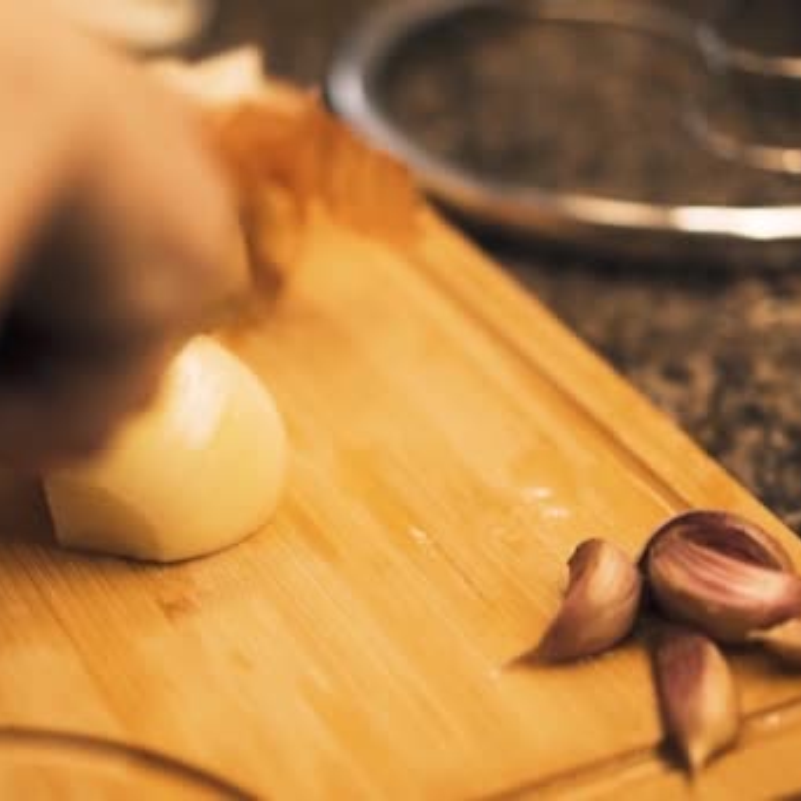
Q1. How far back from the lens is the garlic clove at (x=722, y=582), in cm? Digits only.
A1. 51.3

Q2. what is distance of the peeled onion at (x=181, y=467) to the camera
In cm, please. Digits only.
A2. 53.3

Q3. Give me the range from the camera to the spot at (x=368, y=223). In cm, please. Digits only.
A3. 63.8

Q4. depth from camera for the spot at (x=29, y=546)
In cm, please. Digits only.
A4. 54.4

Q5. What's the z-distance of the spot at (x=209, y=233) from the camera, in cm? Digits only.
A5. 37.7

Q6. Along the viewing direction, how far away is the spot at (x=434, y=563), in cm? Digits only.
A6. 53.7

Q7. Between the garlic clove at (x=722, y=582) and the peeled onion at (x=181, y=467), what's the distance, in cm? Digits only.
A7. 11.4

